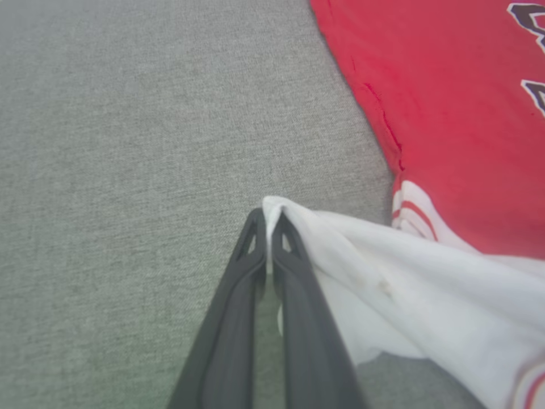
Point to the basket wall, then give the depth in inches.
Not in the image
